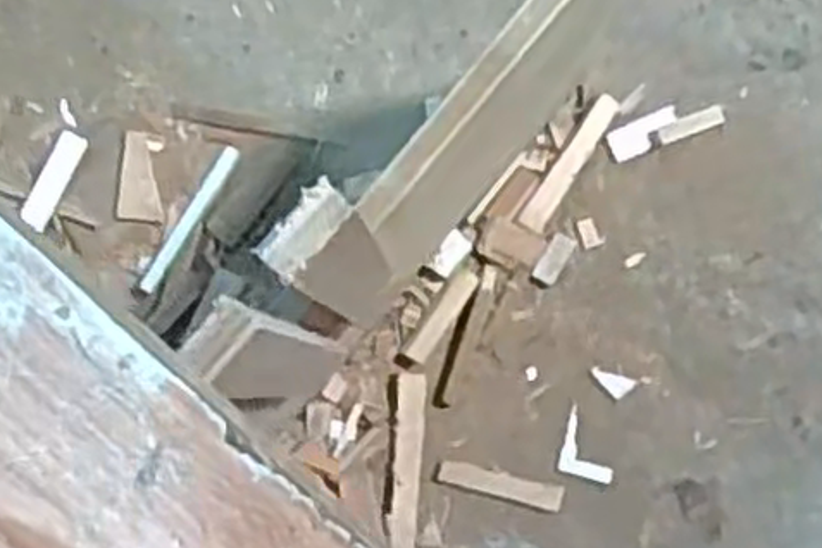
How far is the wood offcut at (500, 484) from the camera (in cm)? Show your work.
Opposite edges: (437, 470), (562, 501)
Physical size ≈ 10.6 cm
Size in pixels = √((562 − 437)² + (501 − 470)²) = 129 px
Focal length ≈ 1180 px
Depth = focal length × physical size / size in pixels = 1180 × 10.6 / 129 = 97.0 cm
